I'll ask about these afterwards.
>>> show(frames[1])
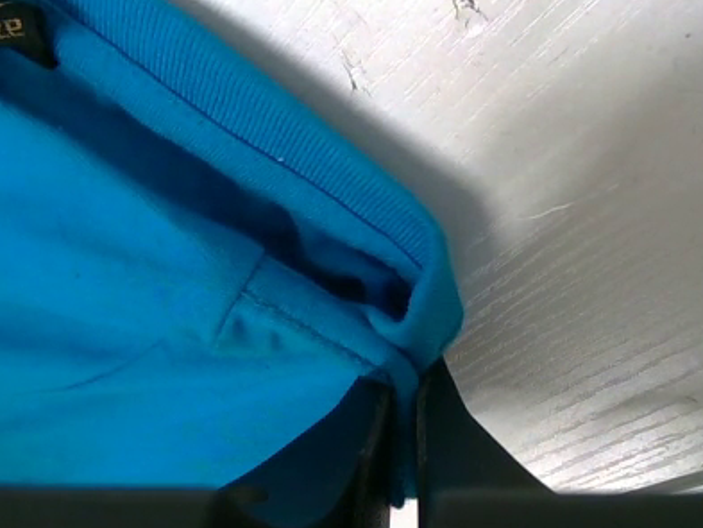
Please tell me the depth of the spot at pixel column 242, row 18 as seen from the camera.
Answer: About 4.2 inches
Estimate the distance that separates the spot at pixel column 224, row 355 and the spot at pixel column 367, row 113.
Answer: About 2.7 inches
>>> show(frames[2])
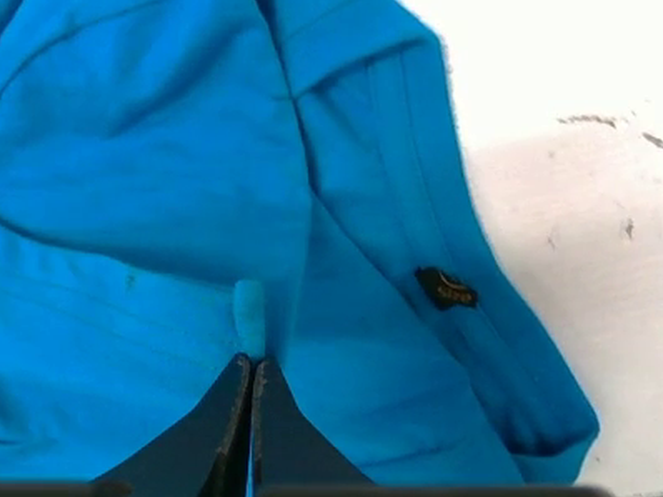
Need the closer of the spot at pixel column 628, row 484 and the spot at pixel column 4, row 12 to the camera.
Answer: The spot at pixel column 4, row 12
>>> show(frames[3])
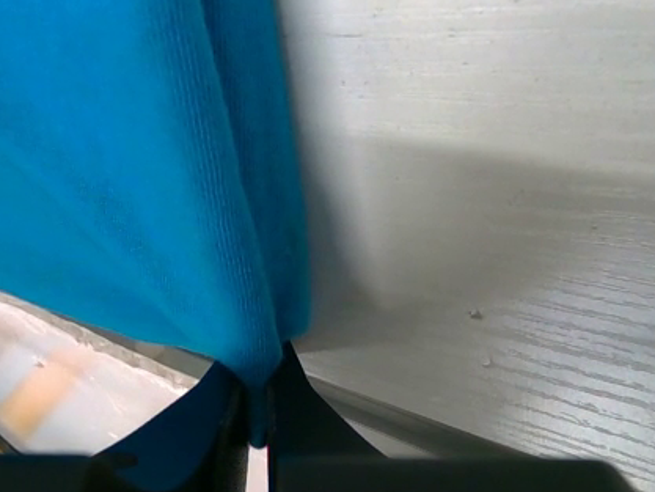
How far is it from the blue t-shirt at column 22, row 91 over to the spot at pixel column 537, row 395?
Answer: About 4.5 inches
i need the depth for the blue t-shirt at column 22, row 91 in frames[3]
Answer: About 4.8 inches
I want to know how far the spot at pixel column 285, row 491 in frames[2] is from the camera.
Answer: About 1.3 inches
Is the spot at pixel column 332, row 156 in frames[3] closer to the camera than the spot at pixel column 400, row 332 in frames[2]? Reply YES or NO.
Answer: YES
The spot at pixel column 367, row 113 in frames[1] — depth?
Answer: About 4.3 inches
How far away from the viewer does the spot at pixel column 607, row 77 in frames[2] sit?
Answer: About 7.5 inches
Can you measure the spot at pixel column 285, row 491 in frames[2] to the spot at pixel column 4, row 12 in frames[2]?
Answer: About 8.3 inches
